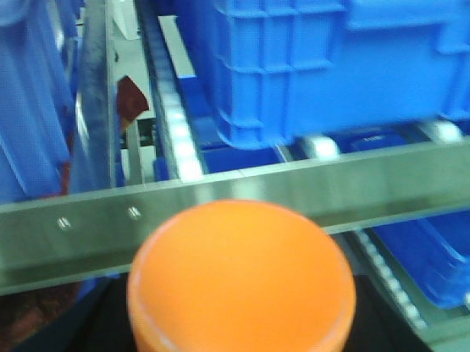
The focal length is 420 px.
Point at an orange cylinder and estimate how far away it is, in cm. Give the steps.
Position in the image: (240, 287)
Edges: (127, 302), (355, 302)
Size in pixels = 355 − 127 = 228 px
Physical size ≈ 4.5 cm
Depth = focal length × physical size ÷ size in pixels = 420 × 4.5 ÷ 228 = 8.3 cm
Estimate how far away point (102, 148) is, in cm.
40.9
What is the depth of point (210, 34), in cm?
42.1
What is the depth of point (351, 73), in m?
0.409
